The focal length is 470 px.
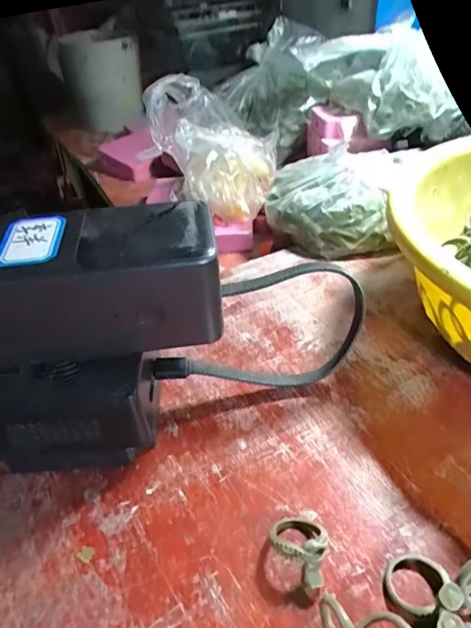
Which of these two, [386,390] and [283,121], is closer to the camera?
[386,390]

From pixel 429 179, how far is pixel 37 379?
251mm

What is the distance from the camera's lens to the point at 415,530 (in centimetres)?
19.6

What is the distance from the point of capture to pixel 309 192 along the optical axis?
365mm

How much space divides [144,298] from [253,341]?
0.359 feet

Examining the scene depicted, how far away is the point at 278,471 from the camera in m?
0.221

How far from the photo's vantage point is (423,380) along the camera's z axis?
259 millimetres

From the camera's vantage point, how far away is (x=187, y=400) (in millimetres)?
256

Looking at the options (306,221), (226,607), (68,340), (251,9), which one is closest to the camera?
(226,607)

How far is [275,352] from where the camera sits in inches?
11.12

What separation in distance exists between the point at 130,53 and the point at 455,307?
24.60 inches

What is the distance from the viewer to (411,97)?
0.393 metres

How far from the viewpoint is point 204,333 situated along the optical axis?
211mm

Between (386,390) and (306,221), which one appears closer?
(386,390)

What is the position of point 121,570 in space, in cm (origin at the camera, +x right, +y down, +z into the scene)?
(-4.6, 10.4, 19.0)

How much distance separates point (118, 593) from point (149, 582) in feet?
0.041

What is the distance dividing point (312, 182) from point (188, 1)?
1.194ft

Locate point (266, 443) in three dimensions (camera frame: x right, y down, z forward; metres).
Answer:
(0.015, 0.064, 0.233)

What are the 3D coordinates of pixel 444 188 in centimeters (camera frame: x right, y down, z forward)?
(14.1, -8.4, 31.6)

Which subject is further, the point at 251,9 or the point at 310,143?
the point at 251,9

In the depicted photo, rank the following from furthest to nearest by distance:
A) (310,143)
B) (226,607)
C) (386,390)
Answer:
(310,143) → (386,390) → (226,607)

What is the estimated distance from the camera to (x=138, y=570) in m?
0.189

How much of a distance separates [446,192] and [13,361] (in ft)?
0.934
